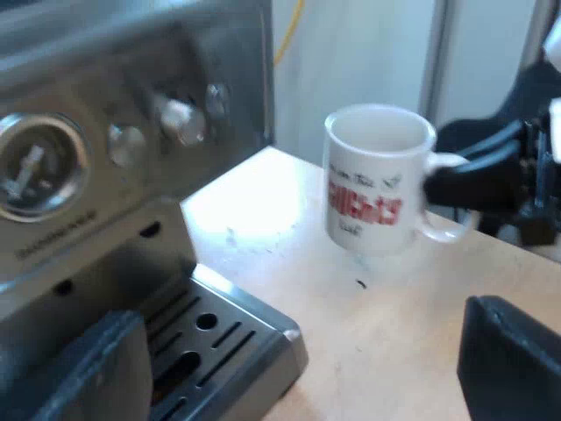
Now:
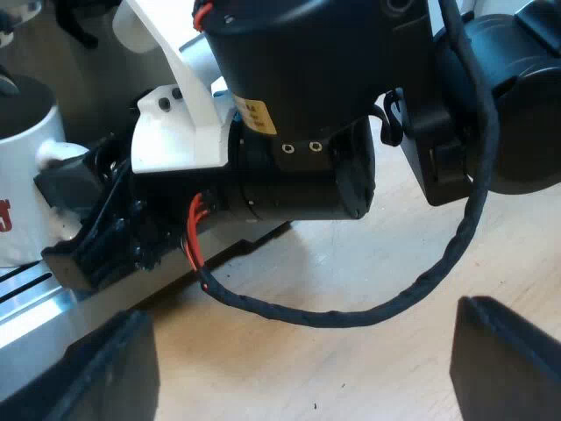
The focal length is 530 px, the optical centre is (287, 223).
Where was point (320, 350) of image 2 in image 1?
out of view
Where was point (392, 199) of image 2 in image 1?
[392, 328]
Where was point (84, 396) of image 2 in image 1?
on the gripper
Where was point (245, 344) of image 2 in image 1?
out of view
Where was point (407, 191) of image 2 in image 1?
[405, 315]
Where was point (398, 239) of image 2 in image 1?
[405, 380]
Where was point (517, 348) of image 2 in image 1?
on the gripper
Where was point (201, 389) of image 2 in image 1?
out of view
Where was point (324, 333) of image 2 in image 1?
out of view
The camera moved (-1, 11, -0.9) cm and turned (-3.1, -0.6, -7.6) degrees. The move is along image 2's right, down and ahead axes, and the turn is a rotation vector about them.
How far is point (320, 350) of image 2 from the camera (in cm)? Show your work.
In image 1: out of view, so can't triangulate
Estimated depth: about 38.6 cm
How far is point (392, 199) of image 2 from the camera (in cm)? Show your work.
In image 1: (392, 328)
Lens distortion: small
Corrected for the turn = (392, 328) rotated by (3.1, 0.6, 7.6) degrees = (384, 312)
Parallax in y = 312 - 199 = 113 px
Pixels from centre = 312 - 223 = 89 px
Depth = (focal length * move down - pixels from centre * move ahead) / parallax = (530 * 11 - 89 * (-0.9)) / 113 = (5830 - (-80.1)) / 113 = 5910.1 / 113 = 52.3 cm
